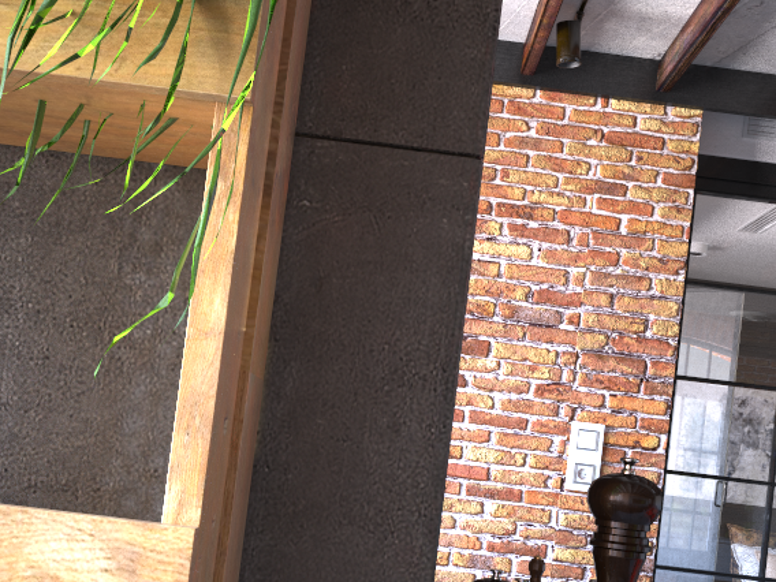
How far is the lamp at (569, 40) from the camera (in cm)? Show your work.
Edge pixels: (568, 20), (567, 69)
Actual size ≈ 16.8 cm
Size in the image = √((568 - 567)² + (69 - 20)²) = 49 px
Focal length ≈ 1210 px
Distance from the camera = focal length · actual size / size in the image = 1210 · 16.8 / 49 = 414.9 cm
